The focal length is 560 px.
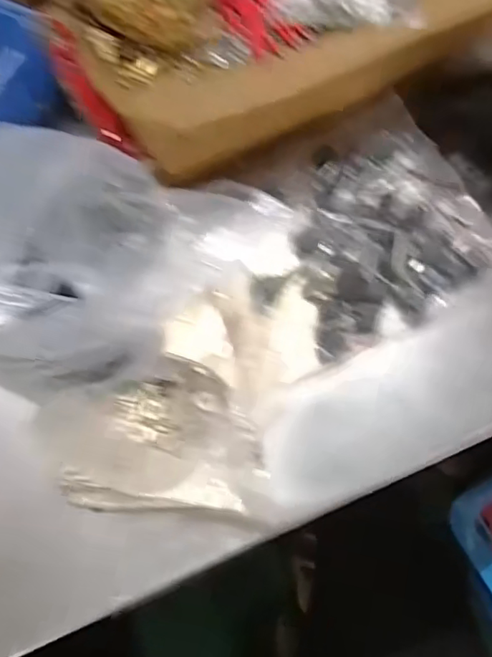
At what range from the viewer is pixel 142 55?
46.2 cm

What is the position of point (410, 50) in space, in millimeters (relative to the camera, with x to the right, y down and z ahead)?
(111, -184, 371)

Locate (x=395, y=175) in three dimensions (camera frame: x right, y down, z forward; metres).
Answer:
(0.109, -0.108, 0.396)

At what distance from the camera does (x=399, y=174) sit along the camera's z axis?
395mm

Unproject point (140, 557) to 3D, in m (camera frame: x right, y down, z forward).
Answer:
(-0.060, 0.136, 0.335)

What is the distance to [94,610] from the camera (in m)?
0.327

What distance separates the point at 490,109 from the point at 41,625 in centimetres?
44.1

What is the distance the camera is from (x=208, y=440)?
35.1 centimetres

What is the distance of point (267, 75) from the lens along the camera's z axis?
43.5cm

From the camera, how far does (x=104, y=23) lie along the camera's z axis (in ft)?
1.485

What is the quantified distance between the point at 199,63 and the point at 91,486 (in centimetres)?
32.9

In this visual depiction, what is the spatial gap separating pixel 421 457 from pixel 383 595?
0.328 metres

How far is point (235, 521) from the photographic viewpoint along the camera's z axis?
1.103 feet

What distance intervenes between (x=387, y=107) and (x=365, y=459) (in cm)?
25.4

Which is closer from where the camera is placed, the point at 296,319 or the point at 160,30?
the point at 296,319

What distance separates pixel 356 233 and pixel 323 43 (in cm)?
16.4

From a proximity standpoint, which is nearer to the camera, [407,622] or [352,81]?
[352,81]

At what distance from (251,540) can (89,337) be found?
154 mm

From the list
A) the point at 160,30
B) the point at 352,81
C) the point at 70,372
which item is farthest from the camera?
the point at 160,30

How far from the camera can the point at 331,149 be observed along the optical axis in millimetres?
414

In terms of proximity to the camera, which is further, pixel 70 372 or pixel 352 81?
pixel 352 81

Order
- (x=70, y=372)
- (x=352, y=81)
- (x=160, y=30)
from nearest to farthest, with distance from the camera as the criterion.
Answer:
(x=70, y=372), (x=352, y=81), (x=160, y=30)

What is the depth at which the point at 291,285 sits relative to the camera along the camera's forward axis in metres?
0.385
